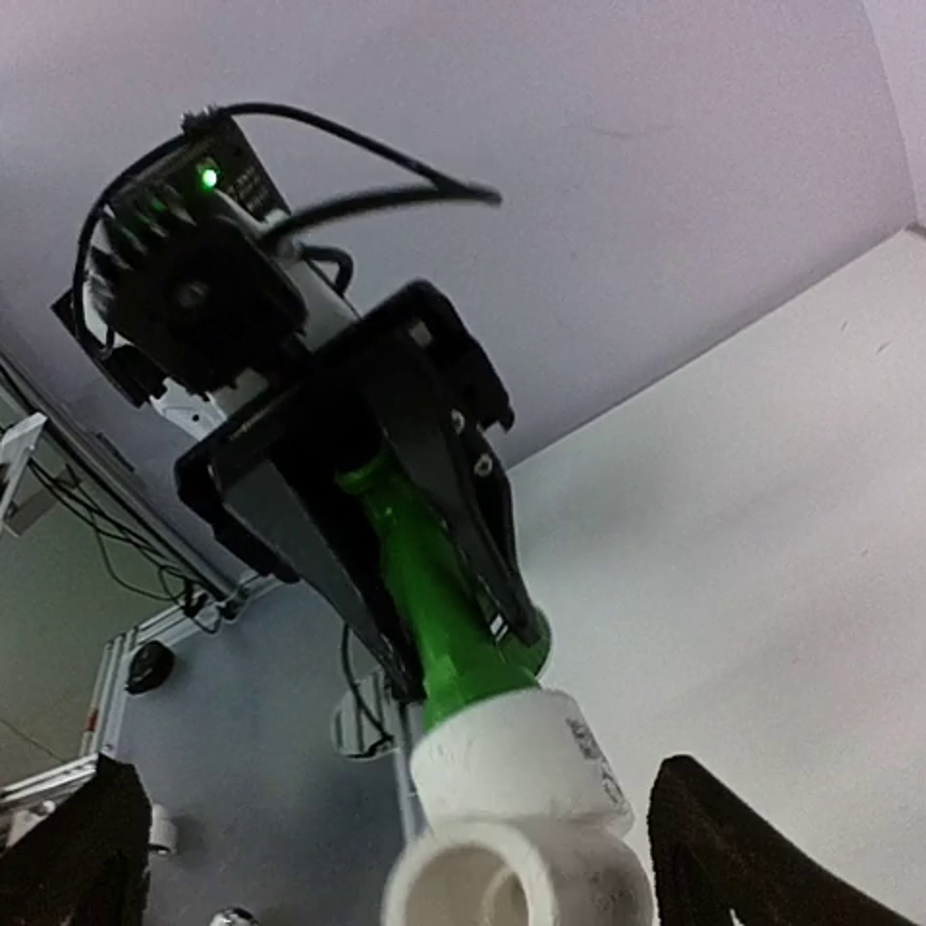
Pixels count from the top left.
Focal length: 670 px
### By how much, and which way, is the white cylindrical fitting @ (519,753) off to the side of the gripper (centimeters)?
Right: 1.9 centimeters.

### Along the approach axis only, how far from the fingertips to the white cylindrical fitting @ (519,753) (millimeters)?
14 millimeters.

